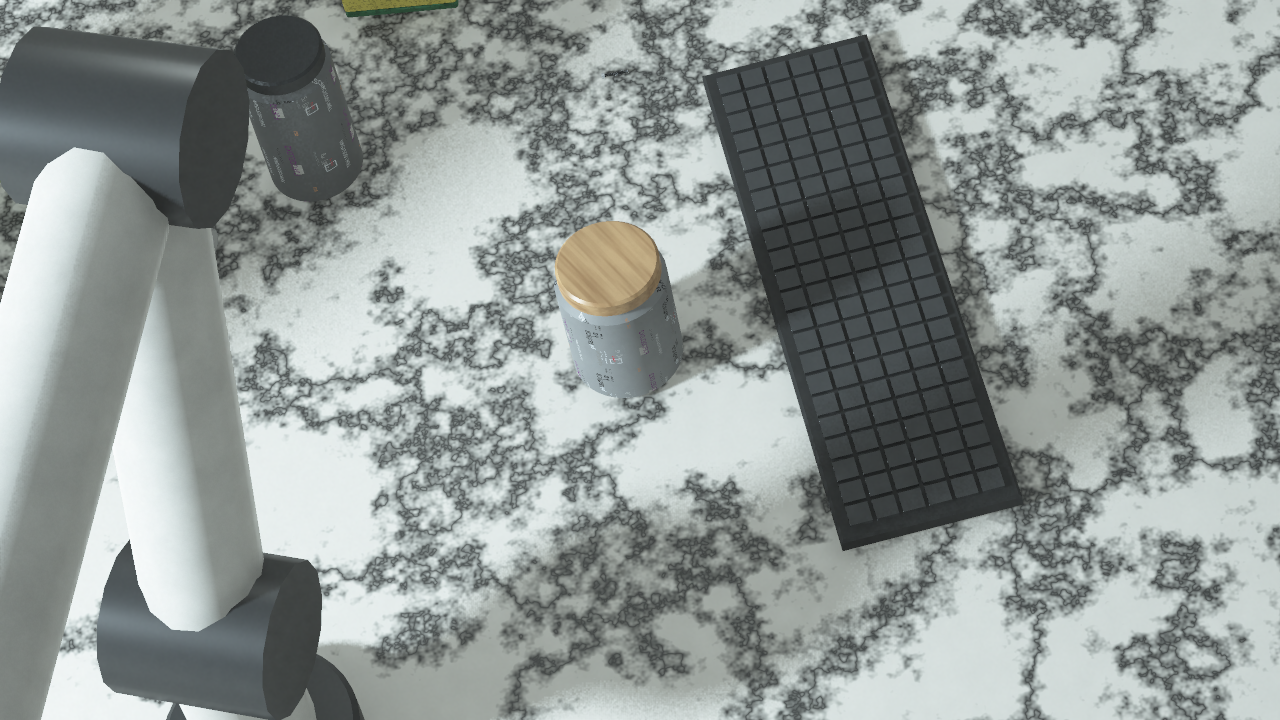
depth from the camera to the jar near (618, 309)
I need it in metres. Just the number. 2.48
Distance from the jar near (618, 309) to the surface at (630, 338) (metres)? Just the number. 0.03
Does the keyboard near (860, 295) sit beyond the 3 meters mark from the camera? no
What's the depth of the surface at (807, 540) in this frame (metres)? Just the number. 2.48
